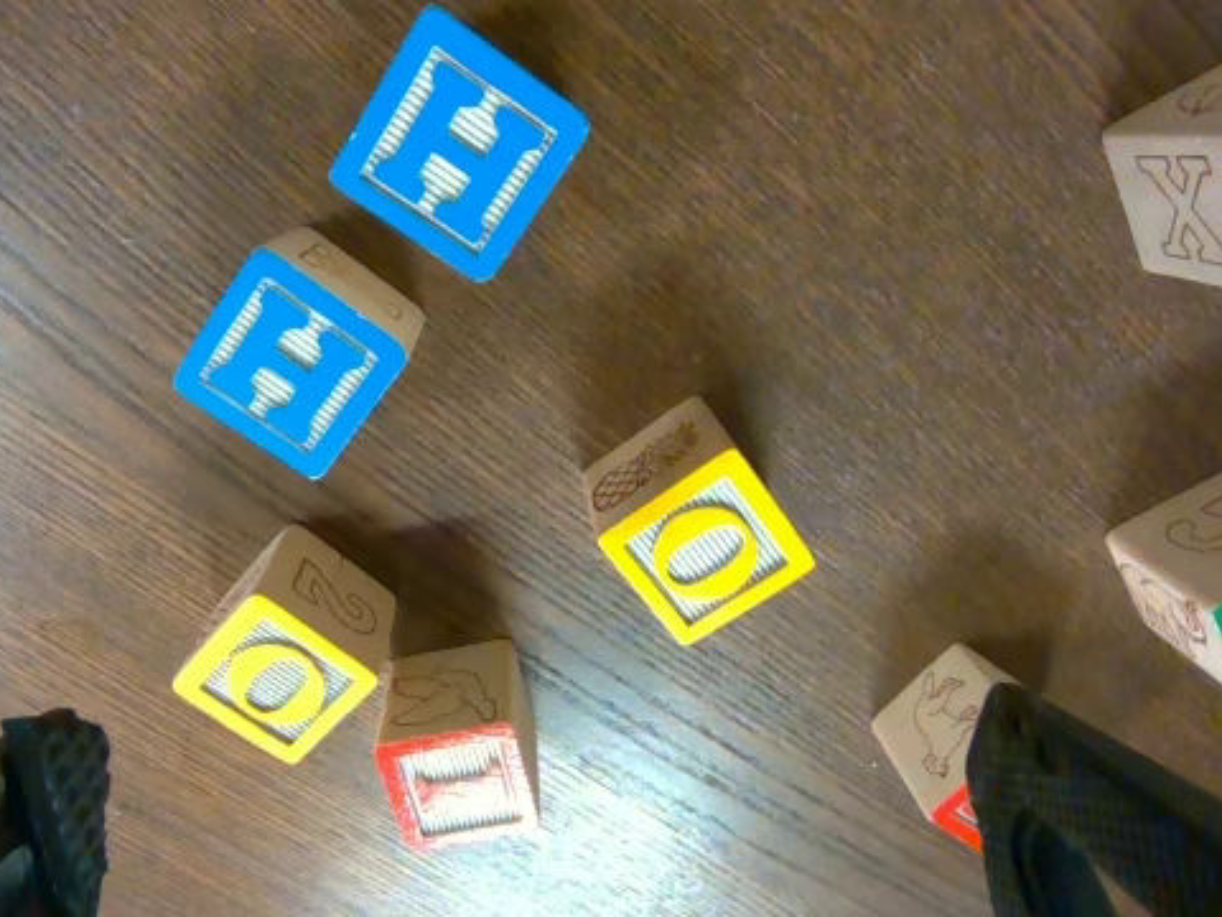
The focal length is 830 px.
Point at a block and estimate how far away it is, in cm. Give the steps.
Location: (469, 136)
Edge pixels: (378, 91), (541, 204)
Apparent span = sqrt((541 - 378)**2 + (204 - 91)**2) = 198 px
Real span ~ 2.9 cm
Depth = focal length * real span / apparent span = 830 * 2.9 / 198 = 12.2 cm
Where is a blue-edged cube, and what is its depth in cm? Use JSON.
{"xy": [304, 342], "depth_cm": 13.7}
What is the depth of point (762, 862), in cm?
22.1
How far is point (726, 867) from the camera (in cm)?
22.1
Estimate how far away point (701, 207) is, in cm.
15.7
